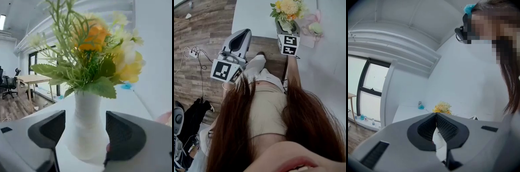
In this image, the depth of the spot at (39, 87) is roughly 8.1 feet.
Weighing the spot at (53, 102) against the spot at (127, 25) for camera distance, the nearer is the spot at (127, 25).
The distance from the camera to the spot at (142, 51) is 1.7 feet.
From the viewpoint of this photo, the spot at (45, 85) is 7.4 feet away.
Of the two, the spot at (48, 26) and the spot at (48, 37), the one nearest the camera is the spot at (48, 26).
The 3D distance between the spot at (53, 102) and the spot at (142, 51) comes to 6.8 feet.
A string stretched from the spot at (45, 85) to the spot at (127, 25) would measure 9.3 feet.
